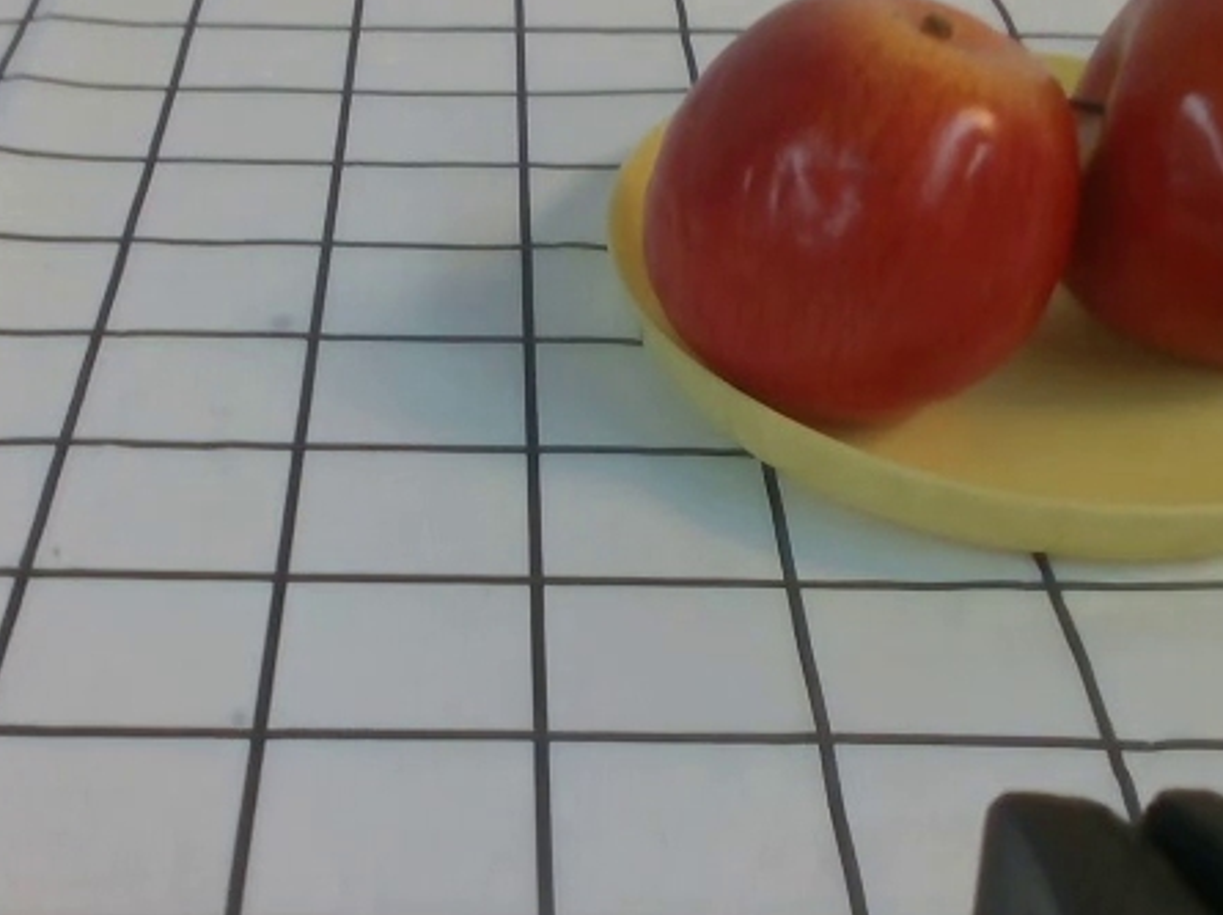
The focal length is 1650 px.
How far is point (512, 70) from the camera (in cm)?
47.2
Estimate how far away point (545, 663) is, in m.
0.30
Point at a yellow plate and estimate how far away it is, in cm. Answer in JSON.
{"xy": [1100, 449], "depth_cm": 33.9}
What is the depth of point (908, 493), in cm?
31.0
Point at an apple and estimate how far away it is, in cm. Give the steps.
Location: (861, 199)
Edge pixels: (764, 400), (959, 12)
Apparent span = √((959 - 764)² + (400 - 12)²) = 434 px
Physical span ≈ 7.9 cm
Depth = focal length × physical span / apparent span = 1650 × 7.9 / 434 = 30.0 cm
